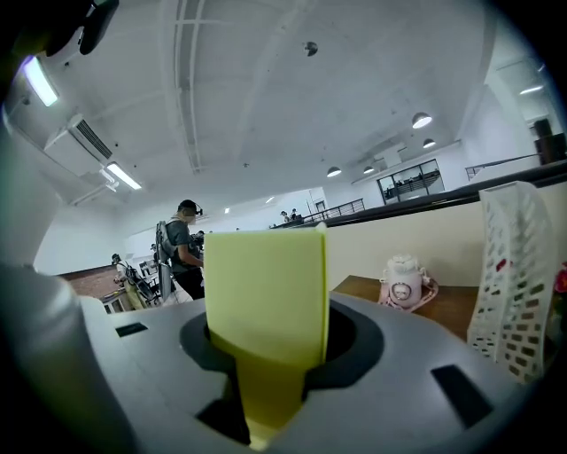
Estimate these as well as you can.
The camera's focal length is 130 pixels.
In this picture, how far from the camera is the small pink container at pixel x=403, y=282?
0.28 m
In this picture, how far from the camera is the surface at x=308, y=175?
5.28 m
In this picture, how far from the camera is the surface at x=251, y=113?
2.37 m
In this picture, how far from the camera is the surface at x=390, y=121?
3.11 m
